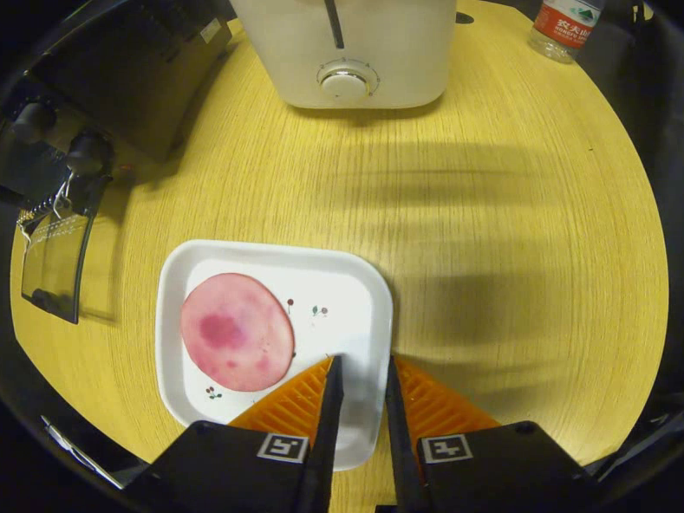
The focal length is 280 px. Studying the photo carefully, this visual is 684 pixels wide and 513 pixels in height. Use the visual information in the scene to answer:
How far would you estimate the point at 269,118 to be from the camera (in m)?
0.19

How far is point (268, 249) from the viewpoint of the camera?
0.495ft

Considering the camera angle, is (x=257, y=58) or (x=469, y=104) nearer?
(x=469, y=104)

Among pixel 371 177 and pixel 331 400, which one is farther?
pixel 371 177

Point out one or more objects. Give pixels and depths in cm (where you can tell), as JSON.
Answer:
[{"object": "round table", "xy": [502, 217], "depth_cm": 14.5}, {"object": "black toaster oven", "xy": [103, 95]}, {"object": "plastic water bottle", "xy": [568, 13]}, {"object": "white pop-up toaster", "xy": [342, 17]}, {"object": "white square plate", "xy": [337, 312], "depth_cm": 14.6}]

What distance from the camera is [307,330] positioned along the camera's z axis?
146 mm

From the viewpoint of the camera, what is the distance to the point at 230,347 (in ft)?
0.49

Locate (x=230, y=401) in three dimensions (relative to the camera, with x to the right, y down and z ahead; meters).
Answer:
(-0.073, 0.104, 0.141)

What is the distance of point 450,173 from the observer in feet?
0.52

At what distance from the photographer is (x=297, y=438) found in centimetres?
6.9

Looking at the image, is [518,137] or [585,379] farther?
[518,137]

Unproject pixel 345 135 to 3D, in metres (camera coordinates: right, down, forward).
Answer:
(0.001, -0.096, 0.178)

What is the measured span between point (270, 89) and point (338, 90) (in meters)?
0.10

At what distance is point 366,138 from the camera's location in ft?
0.57

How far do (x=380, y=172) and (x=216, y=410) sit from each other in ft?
0.68

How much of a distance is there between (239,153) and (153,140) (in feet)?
0.27

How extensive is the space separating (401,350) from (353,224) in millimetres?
84

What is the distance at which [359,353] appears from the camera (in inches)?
5.46
